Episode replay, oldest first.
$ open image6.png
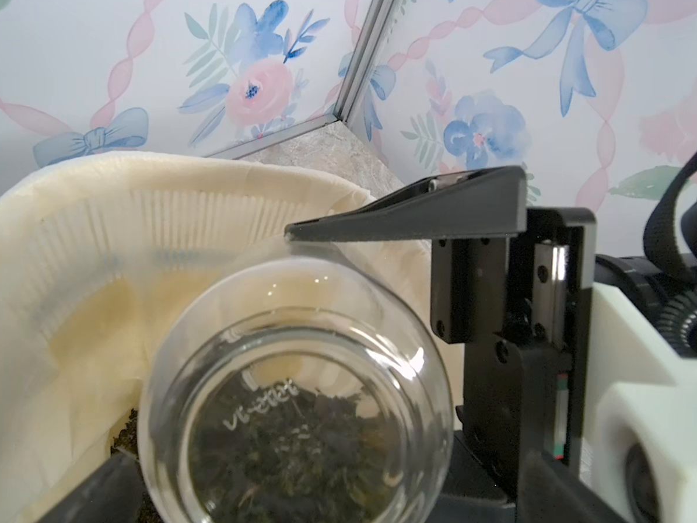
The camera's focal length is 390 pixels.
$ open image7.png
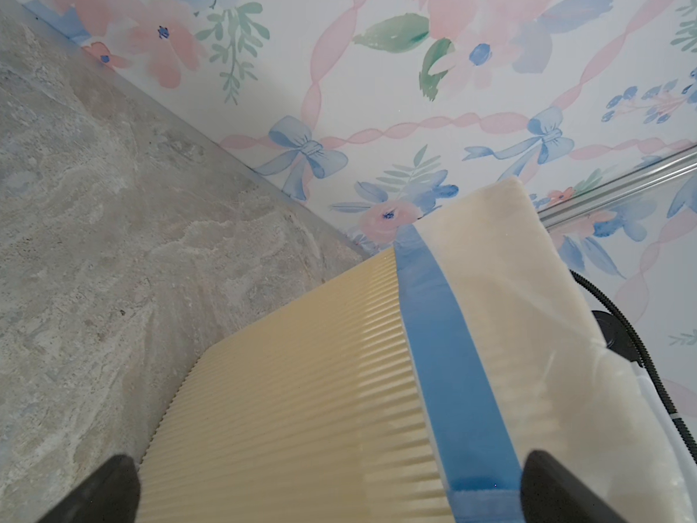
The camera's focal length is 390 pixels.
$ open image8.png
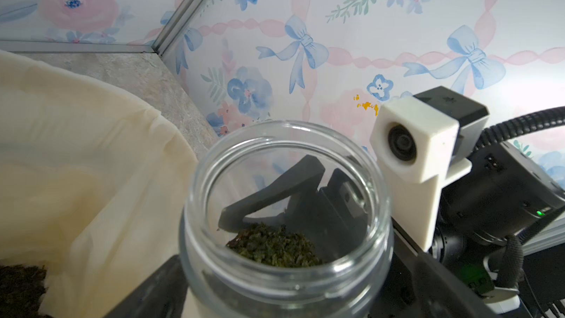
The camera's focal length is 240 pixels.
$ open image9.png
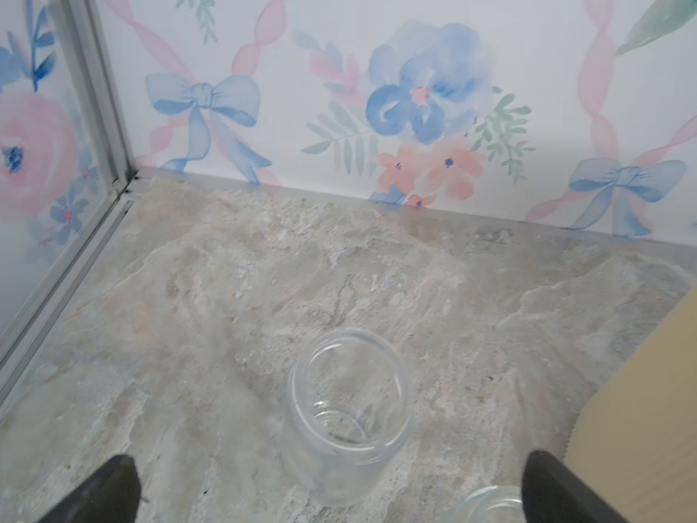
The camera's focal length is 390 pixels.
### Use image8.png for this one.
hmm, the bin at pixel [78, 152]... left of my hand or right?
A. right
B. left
B

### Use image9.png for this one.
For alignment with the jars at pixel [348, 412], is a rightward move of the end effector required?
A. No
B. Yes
B

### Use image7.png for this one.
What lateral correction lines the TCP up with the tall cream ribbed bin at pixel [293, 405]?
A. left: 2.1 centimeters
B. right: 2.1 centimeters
A

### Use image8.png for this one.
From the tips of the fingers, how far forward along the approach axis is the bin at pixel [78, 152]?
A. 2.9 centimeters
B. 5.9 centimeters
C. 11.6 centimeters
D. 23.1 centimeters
C

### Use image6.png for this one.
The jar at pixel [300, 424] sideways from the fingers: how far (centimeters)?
left: 0.7 centimeters

